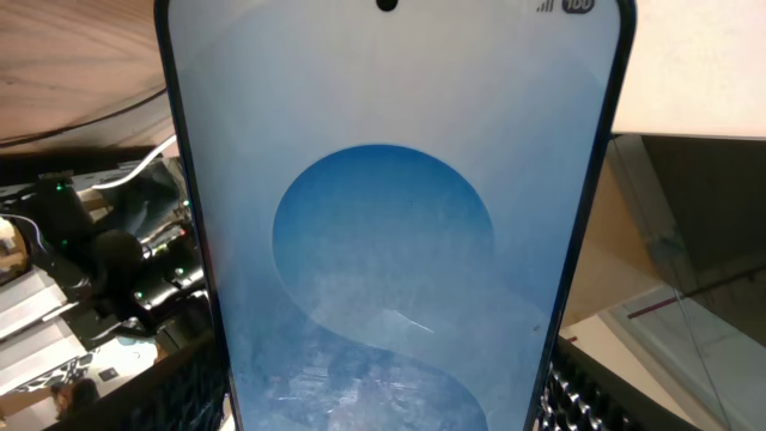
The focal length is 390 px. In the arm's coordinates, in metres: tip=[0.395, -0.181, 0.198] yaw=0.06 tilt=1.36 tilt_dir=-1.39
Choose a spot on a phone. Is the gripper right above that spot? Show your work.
Phone: at (391, 123)
Going straight down, the gripper lands at: (382, 353)
Gap right in the image ≈ 0.028 m
Gap up in the image ≈ 0.014 m
Image right, in the arm's axes = (cos(yaw), sin(yaw)) = (cos(0.06), sin(0.06)) = (0.998, 0.060)
Image up, in the arm's axes = (-sin(yaw), cos(yaw)) = (-0.060, 0.998)
Move = gap right * image right + gap up * image up = 0.028 * (0.998, 0.060) + 0.014 * (-0.060, 0.998) = (0.027, 0.016) m
Target = tip + move = (0.395, -0.181) + (0.027, 0.016) = (0.422, -0.165) m
Distance to move = sqrt(0.027^2 + 0.016^2) = 0.031 m
Lined up (within 0.02 m)? 0.031 >= 0.02, so no
